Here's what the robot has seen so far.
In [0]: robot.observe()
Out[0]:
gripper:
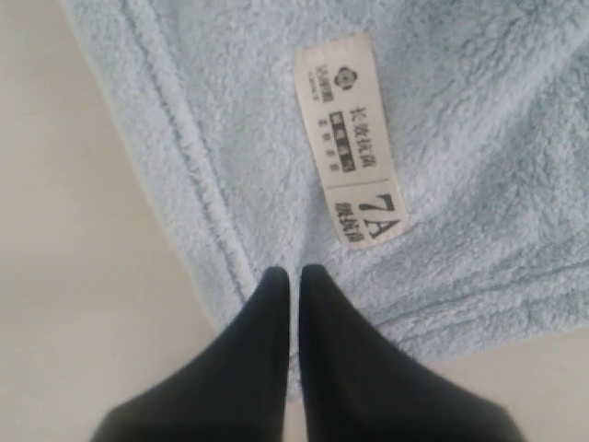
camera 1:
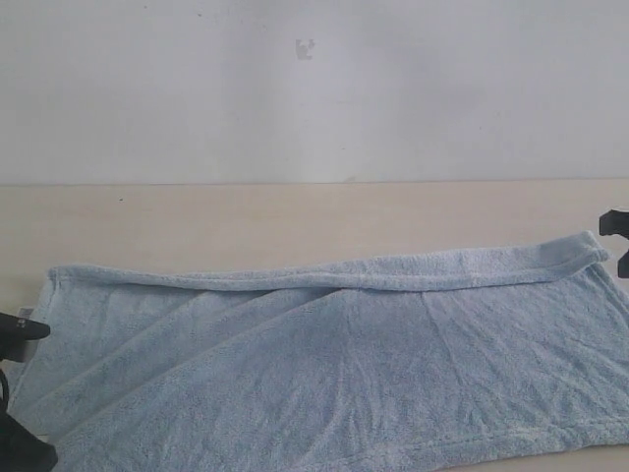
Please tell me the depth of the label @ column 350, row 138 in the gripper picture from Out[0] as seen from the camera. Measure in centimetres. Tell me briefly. Approximately 12.0 cm.
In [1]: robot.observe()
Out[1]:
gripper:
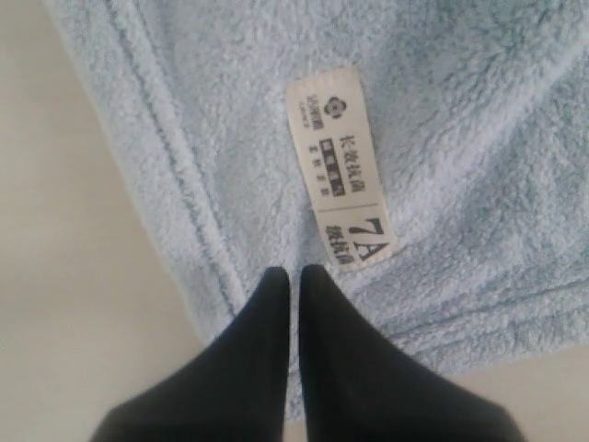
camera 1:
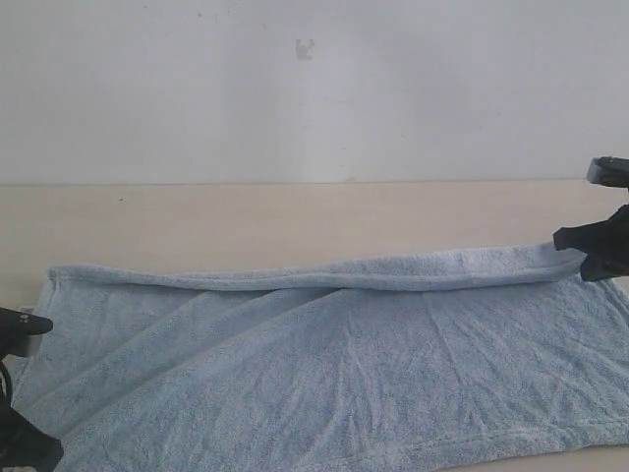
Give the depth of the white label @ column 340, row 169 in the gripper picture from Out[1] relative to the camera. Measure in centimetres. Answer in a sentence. It's roughly 12.5 cm from the lens.
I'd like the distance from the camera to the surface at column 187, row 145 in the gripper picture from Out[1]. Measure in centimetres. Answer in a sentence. The camera is 13.1 cm from the surface at column 187, row 145 in the gripper picture from Out[1].
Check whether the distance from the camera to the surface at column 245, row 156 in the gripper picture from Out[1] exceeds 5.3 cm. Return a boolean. True
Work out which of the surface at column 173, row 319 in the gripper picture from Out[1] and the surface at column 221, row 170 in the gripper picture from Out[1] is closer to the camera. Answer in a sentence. The surface at column 221, row 170 in the gripper picture from Out[1] is in front.
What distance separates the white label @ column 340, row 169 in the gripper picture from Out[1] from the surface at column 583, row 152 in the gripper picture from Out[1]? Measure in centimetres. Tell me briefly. approx 6.2 cm
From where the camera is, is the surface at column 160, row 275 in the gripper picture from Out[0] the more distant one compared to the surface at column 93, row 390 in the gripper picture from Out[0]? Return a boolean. False
